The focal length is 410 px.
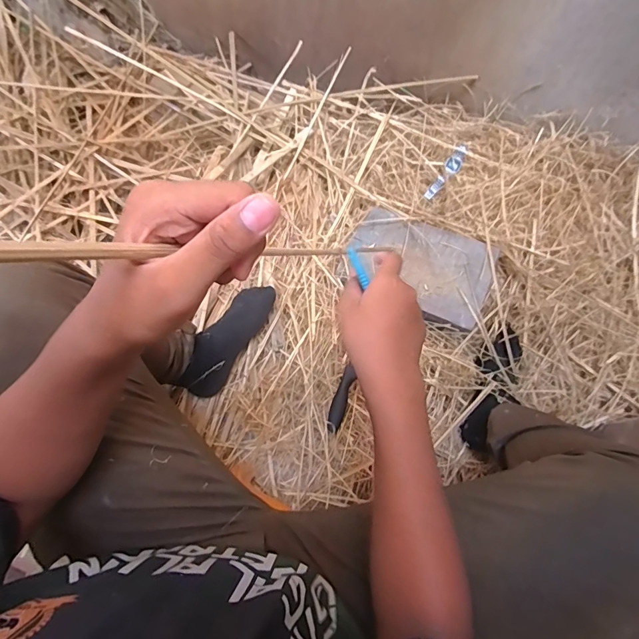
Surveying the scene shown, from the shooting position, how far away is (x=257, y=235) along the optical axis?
200 mm

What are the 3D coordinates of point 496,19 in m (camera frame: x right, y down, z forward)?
(0.334, -0.567, 0.771)

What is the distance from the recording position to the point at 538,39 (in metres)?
0.767

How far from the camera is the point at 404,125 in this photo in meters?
0.906

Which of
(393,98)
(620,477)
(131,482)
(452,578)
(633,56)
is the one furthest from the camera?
(393,98)

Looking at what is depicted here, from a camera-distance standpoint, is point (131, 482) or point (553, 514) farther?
point (131, 482)

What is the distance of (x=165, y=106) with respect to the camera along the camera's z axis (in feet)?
3.431

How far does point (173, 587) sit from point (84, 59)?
51.85 inches

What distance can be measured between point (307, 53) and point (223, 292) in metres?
0.619

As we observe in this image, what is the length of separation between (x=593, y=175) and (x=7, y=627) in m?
1.112

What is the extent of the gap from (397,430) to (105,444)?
0.903 ft

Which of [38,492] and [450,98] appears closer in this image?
[38,492]

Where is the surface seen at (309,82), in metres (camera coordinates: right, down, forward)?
(-0.026, -0.586, 1.010)

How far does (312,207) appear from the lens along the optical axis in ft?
3.044

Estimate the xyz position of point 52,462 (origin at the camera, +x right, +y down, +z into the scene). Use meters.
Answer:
(-0.197, 0.106, 0.302)

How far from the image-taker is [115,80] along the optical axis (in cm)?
106.9

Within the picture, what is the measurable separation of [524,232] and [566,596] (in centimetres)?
66.8

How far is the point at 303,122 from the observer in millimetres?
1004

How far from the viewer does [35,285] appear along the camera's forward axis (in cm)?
36.2

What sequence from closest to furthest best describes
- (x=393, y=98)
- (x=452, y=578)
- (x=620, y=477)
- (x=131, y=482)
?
(x=452, y=578), (x=620, y=477), (x=131, y=482), (x=393, y=98)

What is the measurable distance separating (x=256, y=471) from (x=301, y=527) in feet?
1.125

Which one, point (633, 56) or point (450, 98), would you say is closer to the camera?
point (633, 56)

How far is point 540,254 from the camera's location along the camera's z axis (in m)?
0.814
